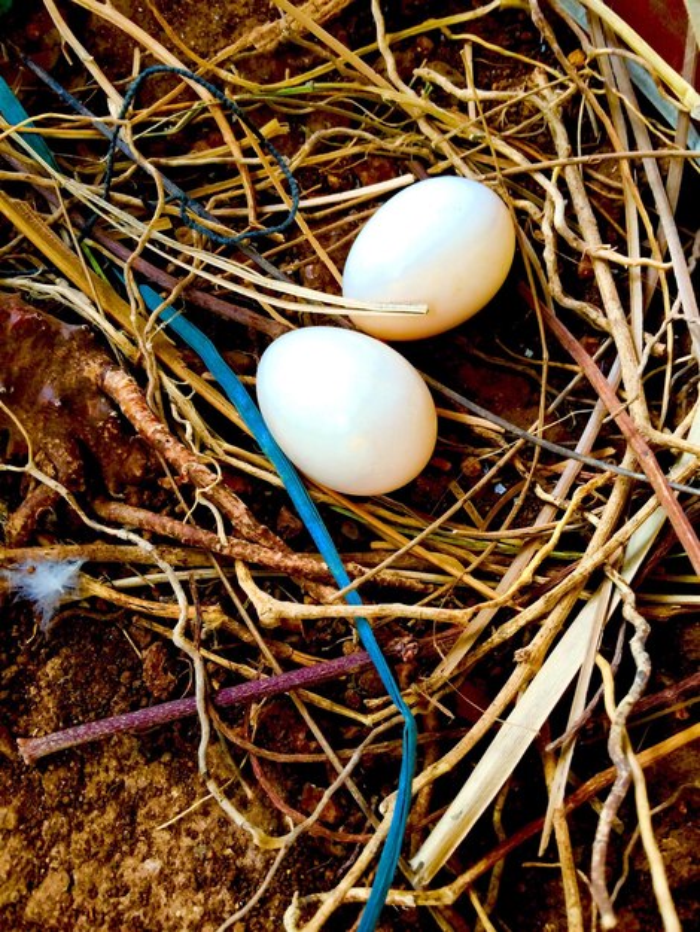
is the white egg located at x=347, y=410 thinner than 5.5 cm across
Yep.
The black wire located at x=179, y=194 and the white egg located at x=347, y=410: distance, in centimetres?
The distance is about 6.1 cm.
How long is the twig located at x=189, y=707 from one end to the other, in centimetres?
I'd put the twig located at x=189, y=707 at 7.0 cm.
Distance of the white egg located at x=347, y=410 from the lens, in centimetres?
Close to 25.2 cm.
